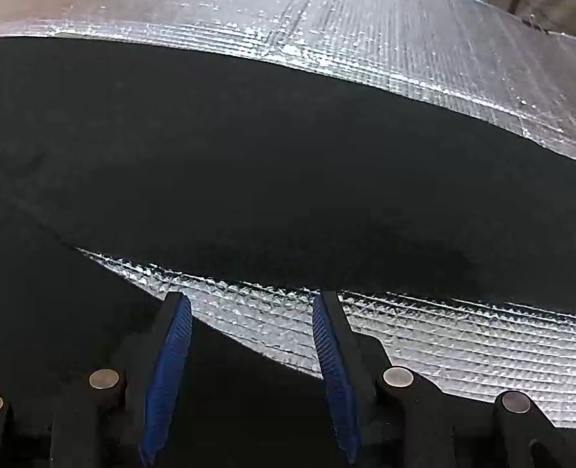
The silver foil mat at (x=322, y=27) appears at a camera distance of 31.9 centimeters.
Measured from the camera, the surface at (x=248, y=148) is 21.7 centimeters away.
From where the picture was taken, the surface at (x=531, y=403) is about 6.9 centimeters away.
